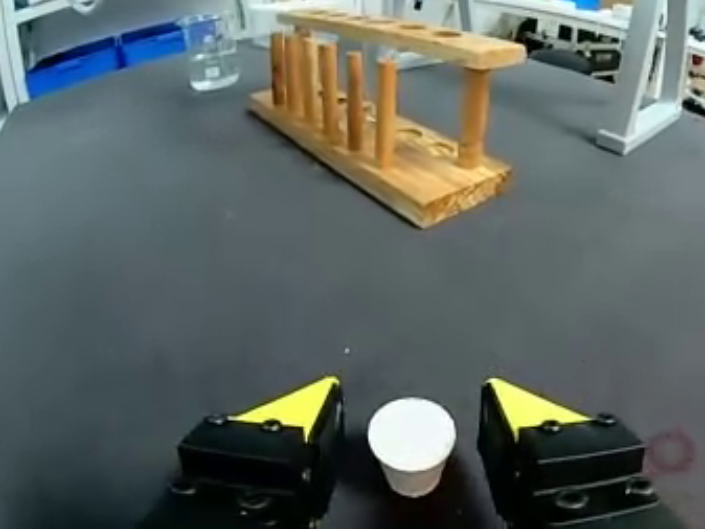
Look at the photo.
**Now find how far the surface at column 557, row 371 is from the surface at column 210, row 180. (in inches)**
It comes to 9.0 in.

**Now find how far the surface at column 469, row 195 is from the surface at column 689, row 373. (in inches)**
It comes to 5.6 in.

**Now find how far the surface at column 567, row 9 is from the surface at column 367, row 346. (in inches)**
It comes to 81.9 in.

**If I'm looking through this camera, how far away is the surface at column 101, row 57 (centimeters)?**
About 139.1 cm.

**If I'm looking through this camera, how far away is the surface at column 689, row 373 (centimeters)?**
Maybe 12.7 cm.

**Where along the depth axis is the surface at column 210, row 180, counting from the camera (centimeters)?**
That's 27.1 cm.

